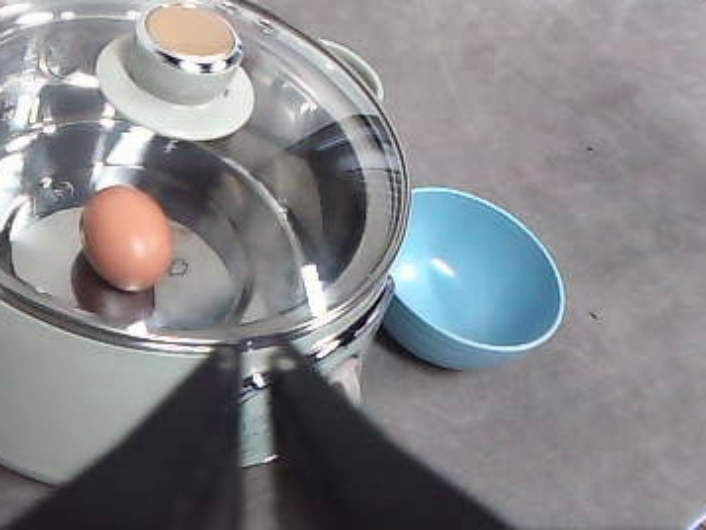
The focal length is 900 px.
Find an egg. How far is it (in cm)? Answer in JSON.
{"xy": [125, 230], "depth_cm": 42.4}
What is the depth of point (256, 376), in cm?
35.0
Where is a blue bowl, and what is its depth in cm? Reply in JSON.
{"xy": [481, 299], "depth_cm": 55.2}
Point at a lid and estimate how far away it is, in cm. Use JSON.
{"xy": [0, 123], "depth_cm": 44.8}
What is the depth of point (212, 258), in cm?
51.0
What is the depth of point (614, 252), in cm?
64.7
